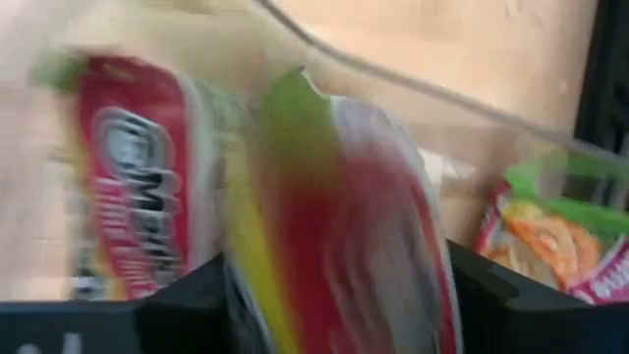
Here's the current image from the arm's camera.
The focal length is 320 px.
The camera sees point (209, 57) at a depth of 6.5 inches.
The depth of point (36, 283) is 6.5 inches.
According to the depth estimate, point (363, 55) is 7.0 inches from the camera.
